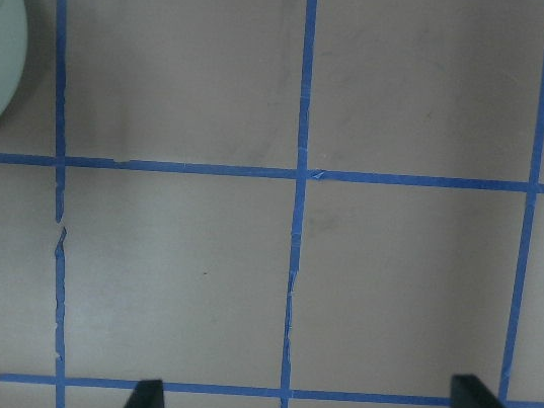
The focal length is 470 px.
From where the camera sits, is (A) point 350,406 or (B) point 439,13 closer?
(B) point 439,13

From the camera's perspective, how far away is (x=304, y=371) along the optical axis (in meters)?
0.50

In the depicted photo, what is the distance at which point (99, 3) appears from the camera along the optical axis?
1.505ft

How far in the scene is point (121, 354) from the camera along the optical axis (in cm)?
49.7

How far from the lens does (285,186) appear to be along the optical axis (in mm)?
479

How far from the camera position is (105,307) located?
0.49m

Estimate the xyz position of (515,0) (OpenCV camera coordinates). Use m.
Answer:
(0.234, -0.196, 0.460)

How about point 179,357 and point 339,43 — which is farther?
point 179,357

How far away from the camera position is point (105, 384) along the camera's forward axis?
50.1cm

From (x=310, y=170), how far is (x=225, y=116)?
0.10 m

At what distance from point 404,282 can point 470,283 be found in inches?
2.72

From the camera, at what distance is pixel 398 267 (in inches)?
19.21

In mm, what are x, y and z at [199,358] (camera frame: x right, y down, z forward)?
(-78, 166, 498)

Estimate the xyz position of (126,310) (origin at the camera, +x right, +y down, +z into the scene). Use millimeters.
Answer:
(-154, 112, 492)

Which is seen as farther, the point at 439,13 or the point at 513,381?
the point at 513,381

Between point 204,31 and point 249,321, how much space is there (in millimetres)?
297

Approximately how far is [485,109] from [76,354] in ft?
1.62

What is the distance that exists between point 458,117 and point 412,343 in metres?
0.24

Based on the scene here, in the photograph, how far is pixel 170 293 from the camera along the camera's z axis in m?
0.49

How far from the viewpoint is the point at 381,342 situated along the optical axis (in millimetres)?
496

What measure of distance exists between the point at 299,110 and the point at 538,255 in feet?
0.95
